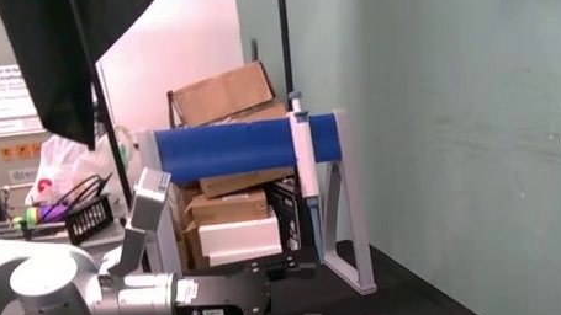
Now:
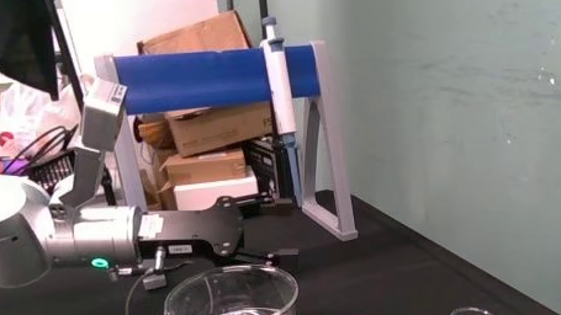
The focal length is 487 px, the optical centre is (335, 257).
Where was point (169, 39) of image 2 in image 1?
[197, 89]
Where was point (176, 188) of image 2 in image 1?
[201, 229]
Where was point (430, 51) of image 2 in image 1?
[446, 106]
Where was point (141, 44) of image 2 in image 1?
[170, 94]
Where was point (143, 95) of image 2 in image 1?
[180, 164]
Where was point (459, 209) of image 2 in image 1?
[475, 257]
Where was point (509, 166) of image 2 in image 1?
[523, 219]
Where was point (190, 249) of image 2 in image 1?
[222, 313]
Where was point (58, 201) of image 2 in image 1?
[106, 272]
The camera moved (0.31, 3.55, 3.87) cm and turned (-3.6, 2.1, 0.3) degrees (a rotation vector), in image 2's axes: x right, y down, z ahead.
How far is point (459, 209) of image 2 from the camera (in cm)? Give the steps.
Same point in image 1: (475, 257)
Lens distortion: small
Corrected for the turn = (475, 257) rotated by (3.6, -2.1, -0.3) degrees = (456, 226)
Shift in y = 226 − 209 = 17 px
Pixels from centre = 226 − 257 = -31 px
Depth = (focal length × move down − pixels from centre × move ahead) ÷ shift = (487 × 3.55 − (-31) × 3.87) ÷ 17 = (1728.85 − (-119.97)) ÷ 17 = 1848.82 ÷ 17 = 108.8 cm
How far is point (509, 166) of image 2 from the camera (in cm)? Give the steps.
Same point in image 1: (523, 219)
Lens distortion: small
Corrected for the turn = (523, 219) rotated by (3.6, -2.1, -0.3) degrees = (504, 188)
Shift in y = 188 − 166 = 22 px
Pixels from centre = 188 − 257 = -69 px
Depth = (focal length × move down − pixels from centre × move ahead) ÷ shift = (487 × 3.55 − (-69) × 3.87) ÷ 22 = (1728.85 − (-267.03)) ÷ 22 = 1995.88 ÷ 22 = 90.7 cm
